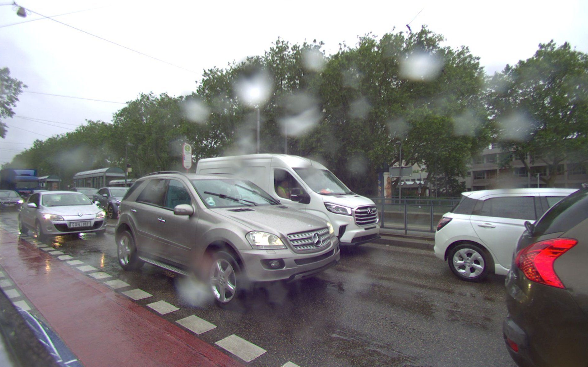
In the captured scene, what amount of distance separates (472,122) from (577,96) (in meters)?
17.6

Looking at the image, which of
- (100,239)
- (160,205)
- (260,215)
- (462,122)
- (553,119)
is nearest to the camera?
(260,215)

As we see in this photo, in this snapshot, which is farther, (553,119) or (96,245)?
(553,119)

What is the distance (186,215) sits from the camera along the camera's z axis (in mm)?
4290

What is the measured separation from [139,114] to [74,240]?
6024 centimetres

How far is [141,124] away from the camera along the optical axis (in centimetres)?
5573

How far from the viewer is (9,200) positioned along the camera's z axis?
20802 millimetres

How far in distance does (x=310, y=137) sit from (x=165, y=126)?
97.3ft

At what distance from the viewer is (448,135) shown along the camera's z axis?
101ft

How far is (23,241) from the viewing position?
8984 mm

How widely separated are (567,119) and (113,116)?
83.2 metres

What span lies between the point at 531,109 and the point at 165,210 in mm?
49047

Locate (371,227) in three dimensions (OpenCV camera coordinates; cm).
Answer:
(172, 95, 688)

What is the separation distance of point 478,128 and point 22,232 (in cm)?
3533

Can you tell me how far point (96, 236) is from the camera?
9.76m

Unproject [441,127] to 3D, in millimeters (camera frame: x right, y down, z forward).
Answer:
(14466, -5319, 30468)

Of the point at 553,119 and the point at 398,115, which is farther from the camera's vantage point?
the point at 553,119

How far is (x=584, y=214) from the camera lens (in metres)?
1.79

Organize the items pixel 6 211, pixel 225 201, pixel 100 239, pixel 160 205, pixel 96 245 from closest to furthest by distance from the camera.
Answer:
1. pixel 160 205
2. pixel 225 201
3. pixel 96 245
4. pixel 100 239
5. pixel 6 211

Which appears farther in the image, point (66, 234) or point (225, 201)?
point (66, 234)

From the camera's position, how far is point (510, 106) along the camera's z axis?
4105 centimetres

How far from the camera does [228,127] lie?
49.3 m

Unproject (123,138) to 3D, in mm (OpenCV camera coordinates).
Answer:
(-32597, -8364, 58118)
